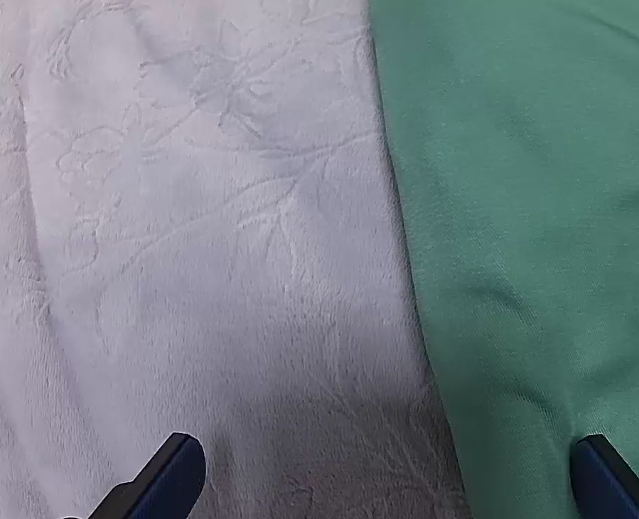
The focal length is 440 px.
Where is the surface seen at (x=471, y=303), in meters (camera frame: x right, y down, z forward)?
(0.044, 0.012, 0.121)

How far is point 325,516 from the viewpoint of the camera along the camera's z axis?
0.122m

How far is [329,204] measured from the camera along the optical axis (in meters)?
0.147

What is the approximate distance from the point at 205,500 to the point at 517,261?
12.5cm

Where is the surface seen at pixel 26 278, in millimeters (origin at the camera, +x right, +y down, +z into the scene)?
(-117, 4, 146)

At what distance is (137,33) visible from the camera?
0.171m

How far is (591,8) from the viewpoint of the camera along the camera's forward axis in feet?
0.448

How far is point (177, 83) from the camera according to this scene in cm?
16.3

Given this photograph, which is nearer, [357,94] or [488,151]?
[488,151]

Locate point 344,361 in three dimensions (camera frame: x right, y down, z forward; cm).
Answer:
(0.8, 3.2, 13.4)

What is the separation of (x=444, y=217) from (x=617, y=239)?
0.193ft

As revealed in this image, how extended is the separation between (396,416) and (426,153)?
0.085m

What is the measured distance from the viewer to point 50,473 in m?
0.128

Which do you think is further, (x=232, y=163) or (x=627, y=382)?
(x=232, y=163)

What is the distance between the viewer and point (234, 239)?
0.477 ft

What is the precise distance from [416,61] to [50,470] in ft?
0.666

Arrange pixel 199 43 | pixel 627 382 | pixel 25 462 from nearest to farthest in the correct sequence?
pixel 627 382 → pixel 25 462 → pixel 199 43

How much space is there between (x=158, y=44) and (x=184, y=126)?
0.168 ft

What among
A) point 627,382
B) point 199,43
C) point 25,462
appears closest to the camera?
point 627,382

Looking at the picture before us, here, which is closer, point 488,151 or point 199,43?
point 488,151

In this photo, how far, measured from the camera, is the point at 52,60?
16.5 centimetres

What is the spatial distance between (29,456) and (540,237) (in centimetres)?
19.9

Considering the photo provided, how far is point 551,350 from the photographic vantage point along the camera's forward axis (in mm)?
110
